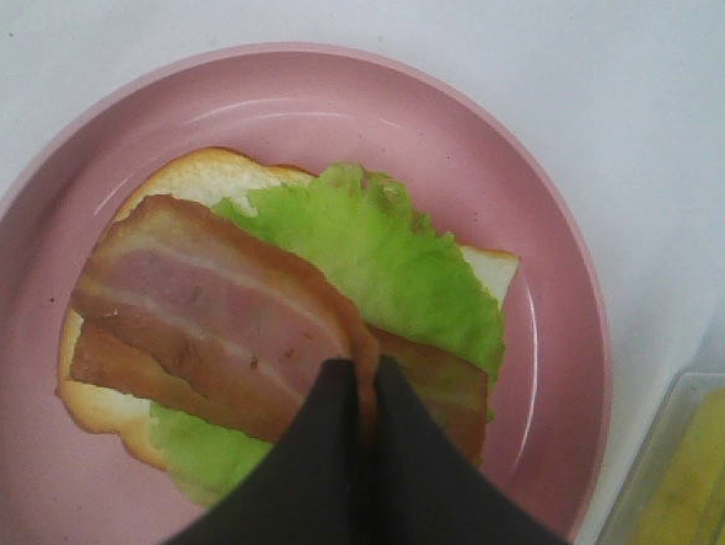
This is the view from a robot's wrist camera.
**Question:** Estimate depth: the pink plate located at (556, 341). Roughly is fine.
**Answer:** 9 inches.

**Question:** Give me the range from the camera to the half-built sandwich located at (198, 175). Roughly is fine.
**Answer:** 8 inches.

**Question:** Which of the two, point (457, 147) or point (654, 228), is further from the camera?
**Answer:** Point (654, 228).

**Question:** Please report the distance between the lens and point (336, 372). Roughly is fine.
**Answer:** 4 inches.

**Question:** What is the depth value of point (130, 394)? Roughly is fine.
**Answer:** 7 inches.

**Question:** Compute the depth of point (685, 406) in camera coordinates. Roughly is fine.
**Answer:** 10 inches.

